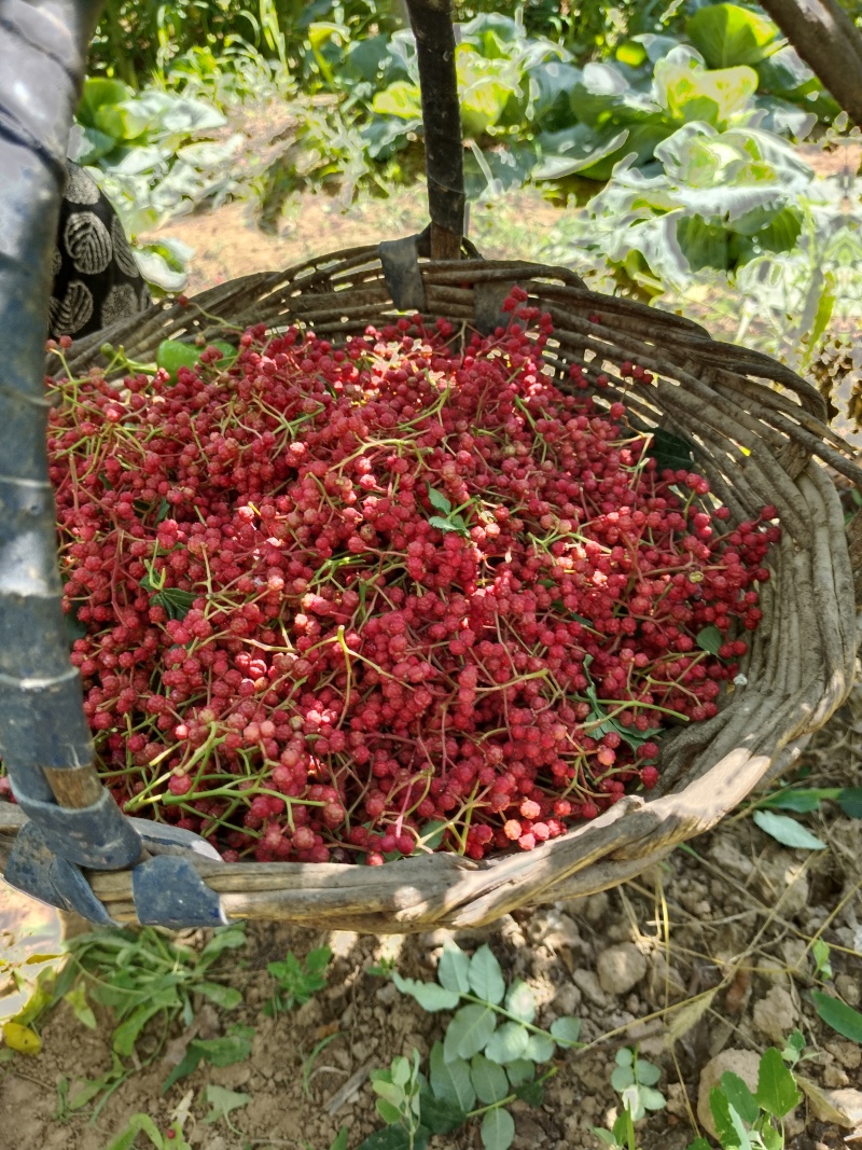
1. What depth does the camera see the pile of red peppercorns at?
Approximately 57.5 centimeters.
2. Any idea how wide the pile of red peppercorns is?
Approximately 35.4 centimeters.
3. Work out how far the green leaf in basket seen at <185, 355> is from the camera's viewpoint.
Approximately 69.5 centimeters.
